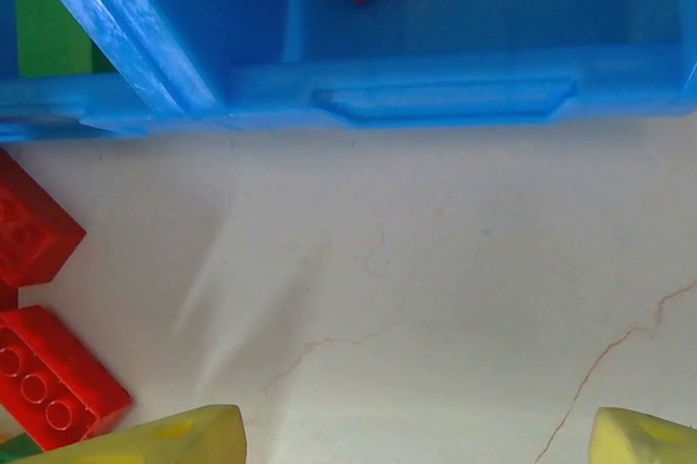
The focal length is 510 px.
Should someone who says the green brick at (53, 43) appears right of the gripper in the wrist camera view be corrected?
yes
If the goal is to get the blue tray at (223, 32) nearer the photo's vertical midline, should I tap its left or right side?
left
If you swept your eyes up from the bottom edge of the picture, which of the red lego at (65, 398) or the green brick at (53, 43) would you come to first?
the red lego
